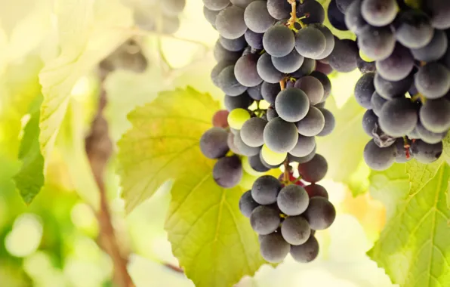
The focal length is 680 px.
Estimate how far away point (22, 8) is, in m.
0.482
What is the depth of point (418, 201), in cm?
36.6
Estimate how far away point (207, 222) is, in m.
0.387
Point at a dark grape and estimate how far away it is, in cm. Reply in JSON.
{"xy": [413, 29], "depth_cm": 24.6}
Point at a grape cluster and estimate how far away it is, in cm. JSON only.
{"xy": [289, 212], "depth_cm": 32.2}
